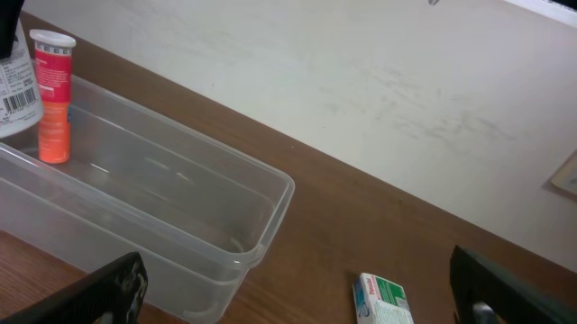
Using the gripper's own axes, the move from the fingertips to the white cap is 22.2 cm left, 6.4 cm up and 22.0 cm forward.
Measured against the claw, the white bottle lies left.
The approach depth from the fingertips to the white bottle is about 16.5 cm.
